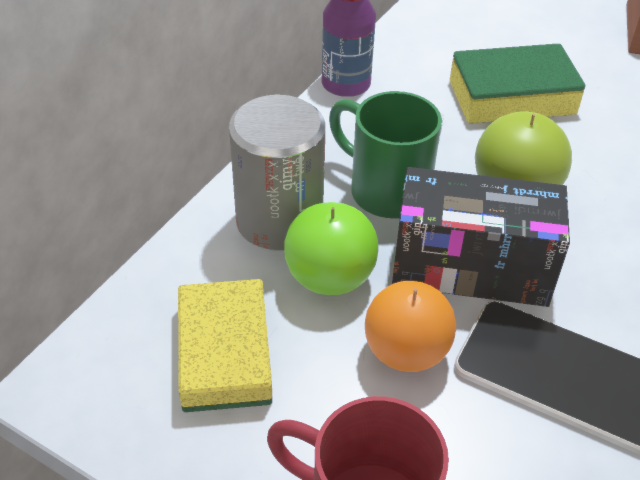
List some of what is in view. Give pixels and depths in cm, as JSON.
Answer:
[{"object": "mug", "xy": [383, 157], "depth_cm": 70.5}, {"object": "box", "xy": [482, 235], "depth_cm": 64.1}]

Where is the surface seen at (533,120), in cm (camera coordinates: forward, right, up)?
(72.0, 17.6, 9.9)

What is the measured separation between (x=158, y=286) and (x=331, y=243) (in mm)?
150

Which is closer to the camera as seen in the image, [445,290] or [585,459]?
[585,459]

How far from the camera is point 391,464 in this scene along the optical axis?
579 mm

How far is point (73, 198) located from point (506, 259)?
543 mm

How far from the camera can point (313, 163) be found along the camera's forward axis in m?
0.666

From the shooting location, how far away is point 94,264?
1.082 m

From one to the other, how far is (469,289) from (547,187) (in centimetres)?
9.9

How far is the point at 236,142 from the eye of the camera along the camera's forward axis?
655 mm

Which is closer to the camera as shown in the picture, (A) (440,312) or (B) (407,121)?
(A) (440,312)

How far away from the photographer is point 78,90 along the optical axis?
927 mm

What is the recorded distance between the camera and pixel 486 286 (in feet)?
2.233

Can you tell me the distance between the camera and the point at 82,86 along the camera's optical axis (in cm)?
93.0

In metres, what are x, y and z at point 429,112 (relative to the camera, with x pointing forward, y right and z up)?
(0.735, 0.092, 0.107)

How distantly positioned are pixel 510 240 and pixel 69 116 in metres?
0.517

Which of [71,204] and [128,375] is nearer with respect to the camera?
[128,375]

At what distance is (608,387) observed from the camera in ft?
2.056
